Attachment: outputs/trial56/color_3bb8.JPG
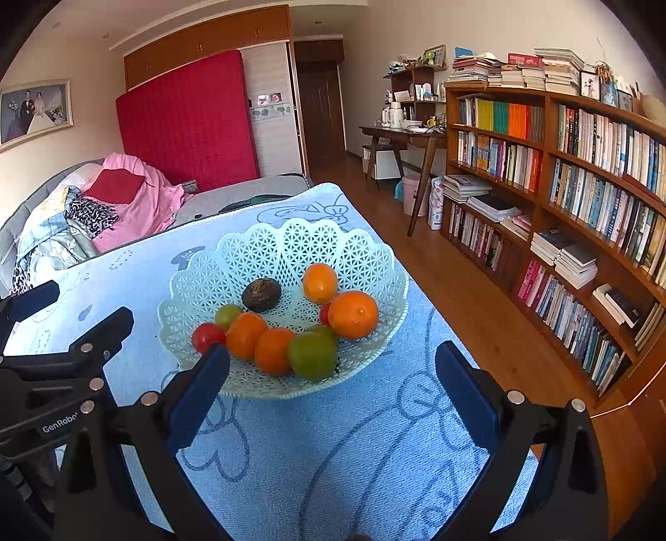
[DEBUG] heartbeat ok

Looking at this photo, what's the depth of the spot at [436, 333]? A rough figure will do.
Its depth is about 214 mm.

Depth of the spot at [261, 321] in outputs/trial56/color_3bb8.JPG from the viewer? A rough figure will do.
The depth is 206 mm.

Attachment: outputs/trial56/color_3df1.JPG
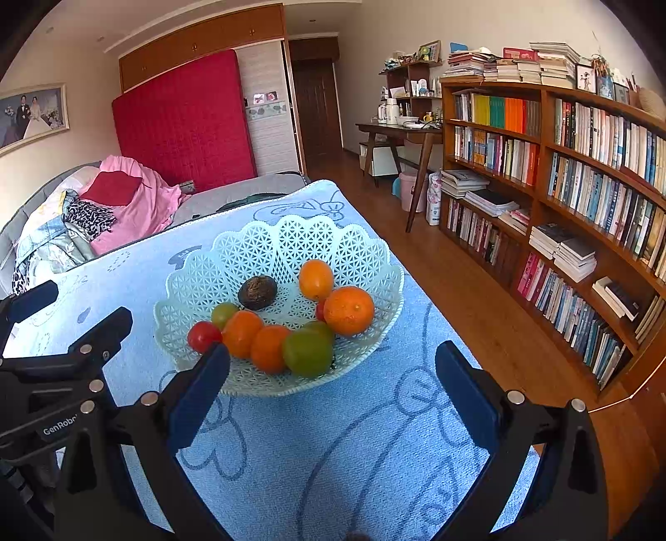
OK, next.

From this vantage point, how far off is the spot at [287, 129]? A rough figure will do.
The spot at [287, 129] sits about 2918 mm away.

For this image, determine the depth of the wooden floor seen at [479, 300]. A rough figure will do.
It's roughly 1175 mm from the lens.

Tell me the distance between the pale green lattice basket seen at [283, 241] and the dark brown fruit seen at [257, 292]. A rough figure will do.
Roughly 79 mm.

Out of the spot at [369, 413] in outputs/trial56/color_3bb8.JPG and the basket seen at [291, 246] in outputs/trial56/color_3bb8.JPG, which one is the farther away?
The basket seen at [291, 246] in outputs/trial56/color_3bb8.JPG is further away.

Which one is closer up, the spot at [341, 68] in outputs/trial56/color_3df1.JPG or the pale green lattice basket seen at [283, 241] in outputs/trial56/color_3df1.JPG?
Pretty sure it's the pale green lattice basket seen at [283, 241] in outputs/trial56/color_3df1.JPG.

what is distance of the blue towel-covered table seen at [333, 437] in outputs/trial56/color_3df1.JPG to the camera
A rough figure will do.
The blue towel-covered table seen at [333, 437] in outputs/trial56/color_3df1.JPG sits about 145 mm away.

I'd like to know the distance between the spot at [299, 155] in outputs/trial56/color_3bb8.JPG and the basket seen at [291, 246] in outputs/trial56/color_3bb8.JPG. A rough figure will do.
It comes to 3250 mm.

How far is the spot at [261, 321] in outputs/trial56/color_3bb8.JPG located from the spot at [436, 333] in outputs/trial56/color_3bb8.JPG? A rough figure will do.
Best guess: 154 mm.

